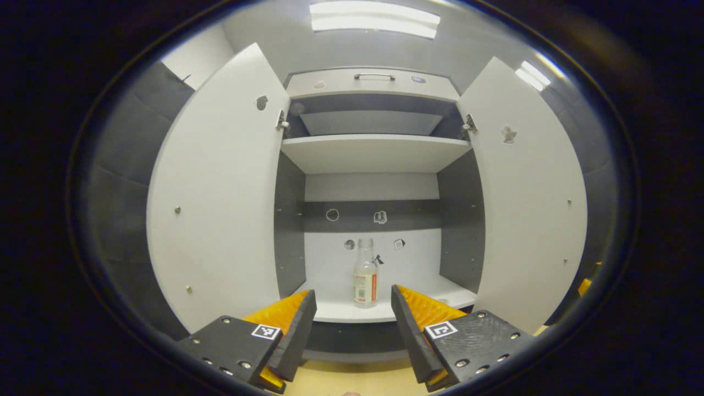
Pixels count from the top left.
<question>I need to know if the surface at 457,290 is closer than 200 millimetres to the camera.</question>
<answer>no</answer>
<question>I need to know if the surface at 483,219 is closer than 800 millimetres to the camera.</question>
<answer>yes</answer>
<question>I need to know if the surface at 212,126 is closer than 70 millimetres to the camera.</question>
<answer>no</answer>
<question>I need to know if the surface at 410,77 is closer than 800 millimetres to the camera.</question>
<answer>yes</answer>
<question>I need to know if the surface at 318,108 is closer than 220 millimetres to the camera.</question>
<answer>no</answer>
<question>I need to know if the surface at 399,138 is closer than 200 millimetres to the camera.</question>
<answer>no</answer>
